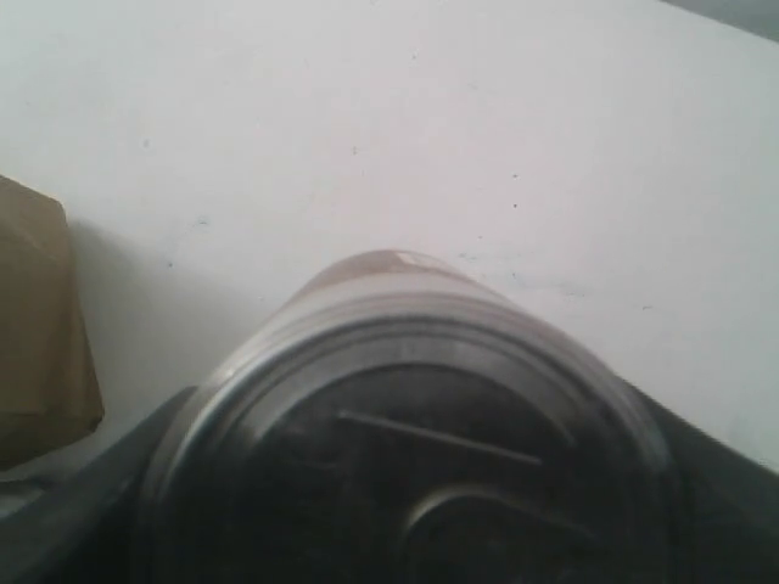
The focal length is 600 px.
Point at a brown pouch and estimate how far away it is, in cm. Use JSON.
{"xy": [50, 394], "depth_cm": 30.2}
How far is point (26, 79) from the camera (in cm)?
42.8
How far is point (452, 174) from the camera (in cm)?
42.2
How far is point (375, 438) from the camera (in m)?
0.073
